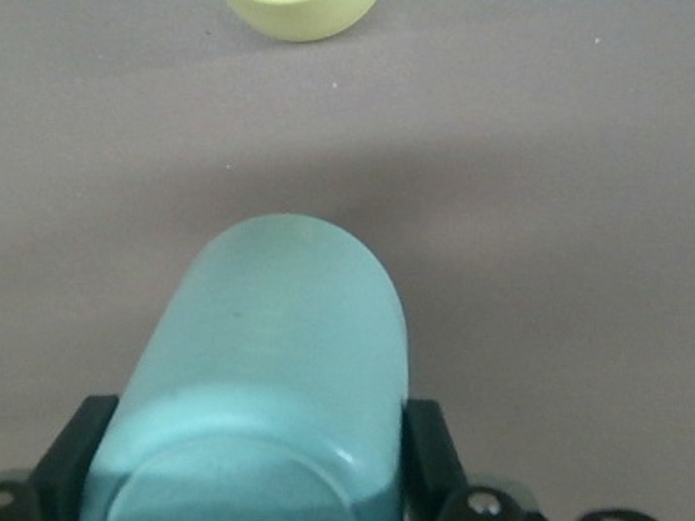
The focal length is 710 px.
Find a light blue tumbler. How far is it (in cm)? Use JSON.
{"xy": [242, 491], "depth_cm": 11.6}
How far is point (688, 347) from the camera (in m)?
0.309
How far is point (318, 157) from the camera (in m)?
0.305
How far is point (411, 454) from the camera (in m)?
0.133
